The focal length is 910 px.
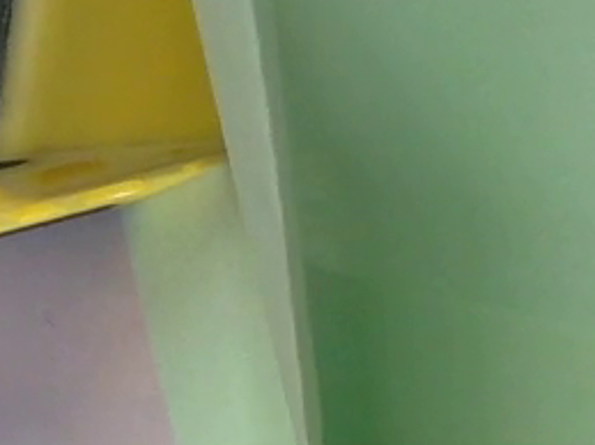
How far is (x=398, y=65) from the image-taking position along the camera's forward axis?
0.353 ft

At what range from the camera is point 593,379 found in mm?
85

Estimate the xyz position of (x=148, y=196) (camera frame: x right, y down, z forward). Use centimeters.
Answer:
(-2.4, -0.4, 14.6)

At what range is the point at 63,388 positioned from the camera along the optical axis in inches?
6.34

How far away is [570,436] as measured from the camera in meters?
0.09

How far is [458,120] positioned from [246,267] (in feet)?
0.13

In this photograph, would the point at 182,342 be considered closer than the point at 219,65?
No

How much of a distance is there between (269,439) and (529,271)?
44mm

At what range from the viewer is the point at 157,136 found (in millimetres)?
108

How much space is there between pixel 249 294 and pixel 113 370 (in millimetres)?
38

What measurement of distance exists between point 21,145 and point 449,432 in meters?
0.06

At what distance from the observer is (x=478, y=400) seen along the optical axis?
0.09m

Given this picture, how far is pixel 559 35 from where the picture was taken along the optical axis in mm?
92

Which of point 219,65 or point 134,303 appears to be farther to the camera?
point 134,303

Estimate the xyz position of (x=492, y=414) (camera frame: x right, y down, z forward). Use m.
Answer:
(0.020, 0.020, 0.092)

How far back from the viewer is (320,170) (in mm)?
114

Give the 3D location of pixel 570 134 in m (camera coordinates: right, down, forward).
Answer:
(0.027, -0.009, 0.090)

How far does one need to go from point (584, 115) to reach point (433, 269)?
0.94 inches

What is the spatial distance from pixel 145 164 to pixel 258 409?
35 millimetres

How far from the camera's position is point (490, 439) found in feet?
0.30
